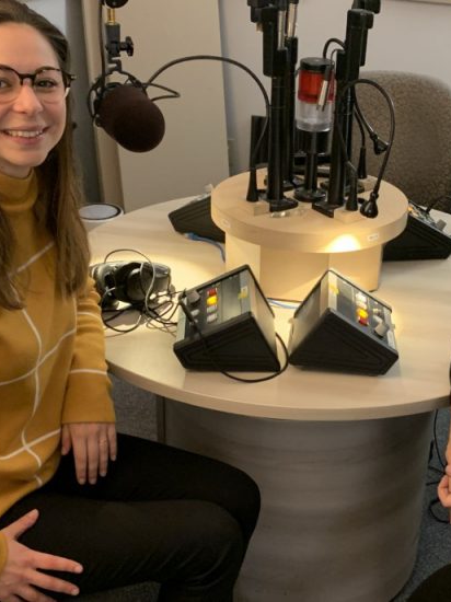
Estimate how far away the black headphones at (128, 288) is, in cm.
161.3
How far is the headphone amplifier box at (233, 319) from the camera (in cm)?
137.3
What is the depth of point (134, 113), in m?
1.436
